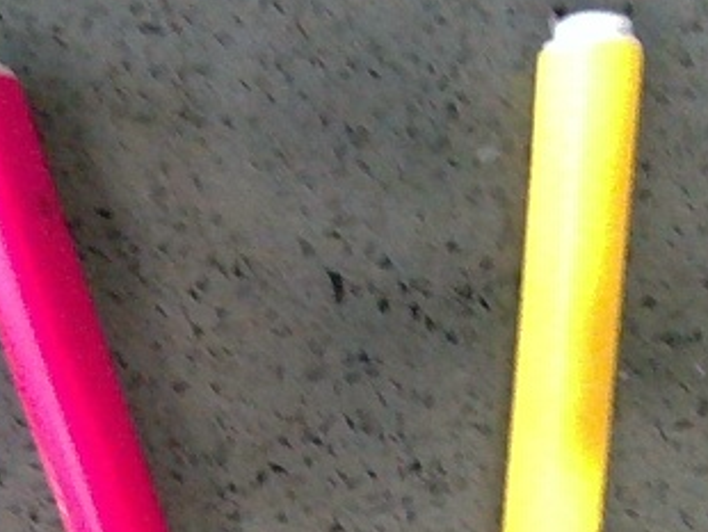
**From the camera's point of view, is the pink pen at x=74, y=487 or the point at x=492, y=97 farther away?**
That's the point at x=492, y=97.

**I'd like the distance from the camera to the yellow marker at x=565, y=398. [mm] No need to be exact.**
140 mm.

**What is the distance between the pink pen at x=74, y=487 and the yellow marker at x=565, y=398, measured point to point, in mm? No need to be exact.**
The distance is about 76 mm.

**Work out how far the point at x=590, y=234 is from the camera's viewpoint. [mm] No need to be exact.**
Its depth is about 141 mm.

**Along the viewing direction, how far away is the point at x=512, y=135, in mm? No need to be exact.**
That's 157 mm.

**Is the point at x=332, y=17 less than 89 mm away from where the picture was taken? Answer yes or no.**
No

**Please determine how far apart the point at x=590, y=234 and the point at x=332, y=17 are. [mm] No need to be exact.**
Somewhere around 54 mm.

